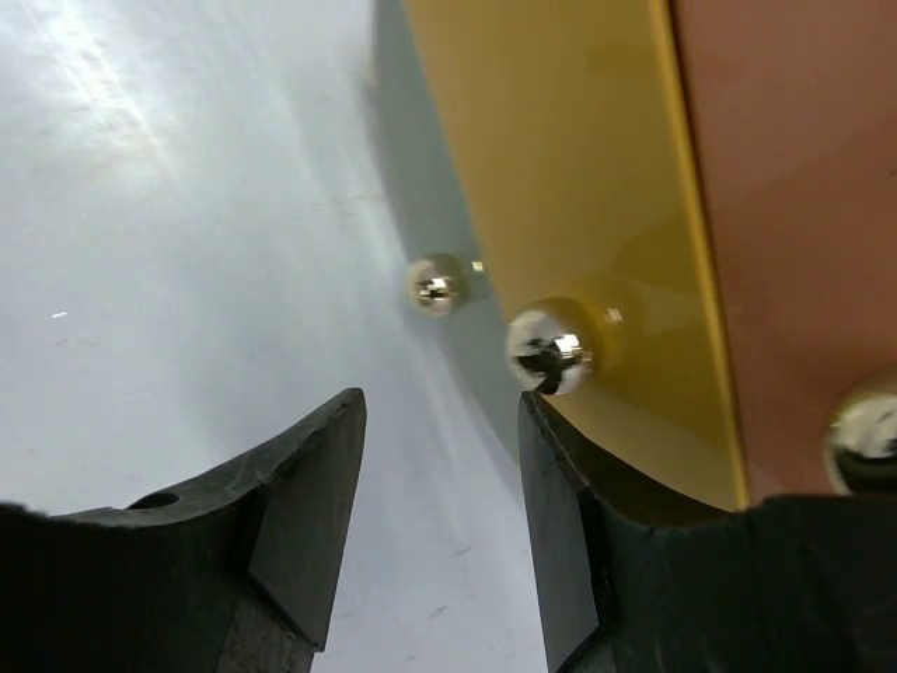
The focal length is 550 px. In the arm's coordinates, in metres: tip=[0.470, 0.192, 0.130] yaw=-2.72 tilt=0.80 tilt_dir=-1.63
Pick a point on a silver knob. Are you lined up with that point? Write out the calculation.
Silver knob: at (551, 351)
Spot straight below the gripper: (345, 334)
Error right in the image: about 0.015 m
Error up in the image: about 0.019 m (as if seen from straight overhead; perspective puts the point's pixel below the landing spot)
Image right, in the arm's axes = (cos(yaw), sin(yaw)) = (cos(-2.72), sin(-2.72)) = (-0.912, -0.409)
Image up, in the arm's axes = (-sin(yaw), cos(yaw)) = (0.409, -0.912)
Move = error right * image right + error up * image up = 0.015 * (-0.912, -0.409) + 0.019 * (0.409, -0.912) = (-0.006, -0.023) m
Goal = tip + move = (0.470, 0.192) + (-0.006, -0.023) = (0.464, 0.169) m
Length of the move = sqrt((-0.006)^2 + (-0.023)^2) = 0.024 m
Lined up (within 0.02 m)? 0.024 >= 0.02, so no
